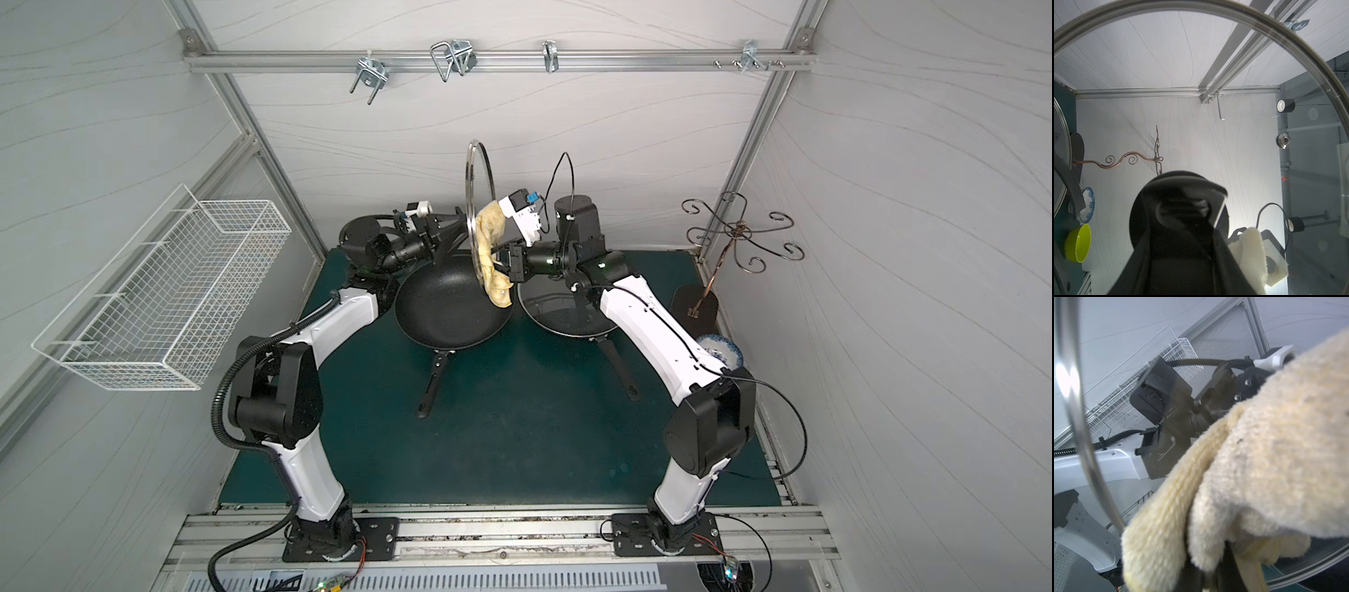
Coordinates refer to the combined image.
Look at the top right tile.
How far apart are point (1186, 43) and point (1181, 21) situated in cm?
8.3

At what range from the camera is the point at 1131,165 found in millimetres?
692

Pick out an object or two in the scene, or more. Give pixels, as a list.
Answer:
- cloth [1253, 255]

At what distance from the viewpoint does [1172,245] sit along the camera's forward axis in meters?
0.079

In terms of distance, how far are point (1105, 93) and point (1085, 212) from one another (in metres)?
0.447

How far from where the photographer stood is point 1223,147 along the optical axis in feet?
2.681

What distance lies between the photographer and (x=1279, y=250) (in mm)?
213

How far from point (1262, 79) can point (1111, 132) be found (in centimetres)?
70.1

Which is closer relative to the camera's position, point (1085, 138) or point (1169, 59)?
point (1169, 59)

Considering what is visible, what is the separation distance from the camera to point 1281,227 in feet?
2.892

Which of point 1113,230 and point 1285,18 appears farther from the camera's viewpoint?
point 1113,230

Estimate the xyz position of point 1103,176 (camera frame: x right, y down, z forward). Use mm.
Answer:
(-419, 116, 658)

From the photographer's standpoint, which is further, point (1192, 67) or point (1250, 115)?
point (1250, 115)

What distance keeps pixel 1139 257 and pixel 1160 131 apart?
690mm

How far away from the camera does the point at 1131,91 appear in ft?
2.220

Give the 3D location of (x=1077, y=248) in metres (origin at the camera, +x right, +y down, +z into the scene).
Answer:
(-0.425, 0.324, 0.522)

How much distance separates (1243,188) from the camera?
83.9 cm

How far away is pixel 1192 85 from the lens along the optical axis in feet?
2.373
